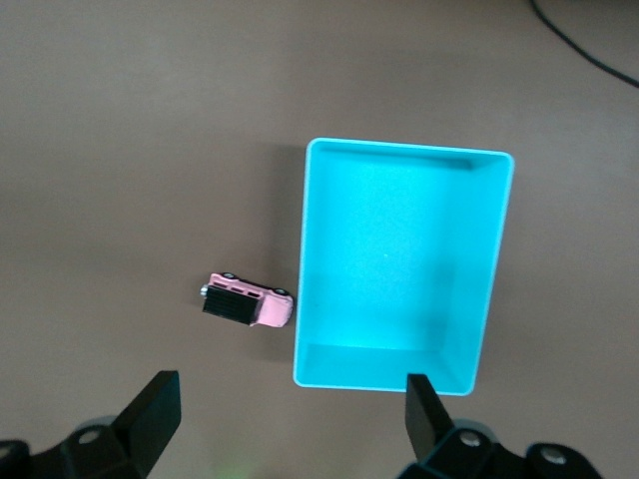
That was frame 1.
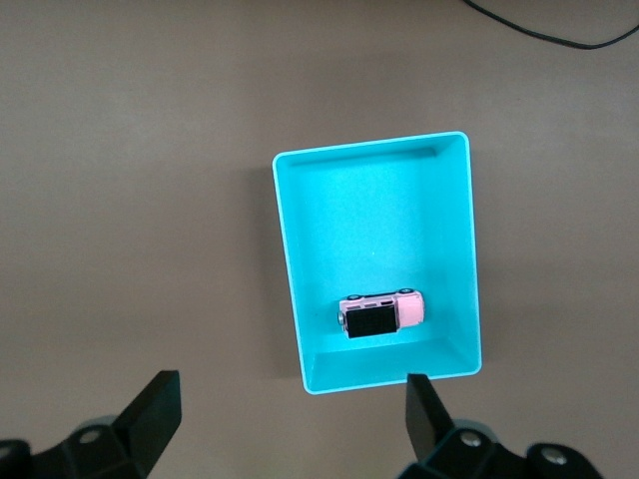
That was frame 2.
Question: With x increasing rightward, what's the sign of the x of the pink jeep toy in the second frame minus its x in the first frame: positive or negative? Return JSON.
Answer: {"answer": "positive"}

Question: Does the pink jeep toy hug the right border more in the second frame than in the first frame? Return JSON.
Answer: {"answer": "yes"}

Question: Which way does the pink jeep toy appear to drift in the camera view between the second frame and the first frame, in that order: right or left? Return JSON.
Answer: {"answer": "left"}

